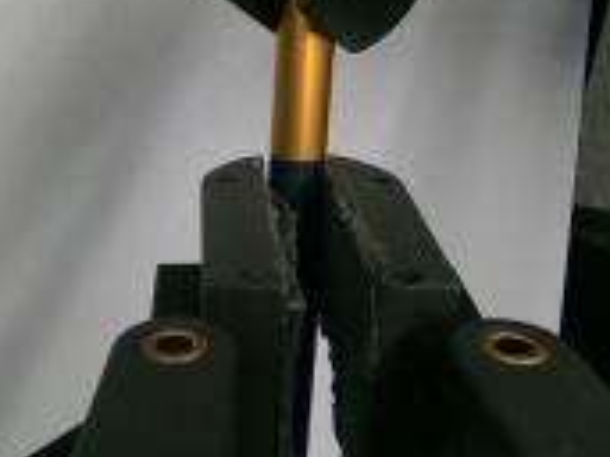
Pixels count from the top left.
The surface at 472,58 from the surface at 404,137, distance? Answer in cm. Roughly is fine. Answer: 5 cm
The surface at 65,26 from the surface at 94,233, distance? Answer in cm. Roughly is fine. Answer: 8 cm
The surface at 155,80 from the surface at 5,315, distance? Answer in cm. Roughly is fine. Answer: 9 cm
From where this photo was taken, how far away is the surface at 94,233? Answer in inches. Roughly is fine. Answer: 9 in
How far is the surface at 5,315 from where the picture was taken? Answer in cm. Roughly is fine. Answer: 21 cm
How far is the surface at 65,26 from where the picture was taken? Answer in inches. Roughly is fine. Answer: 10 in
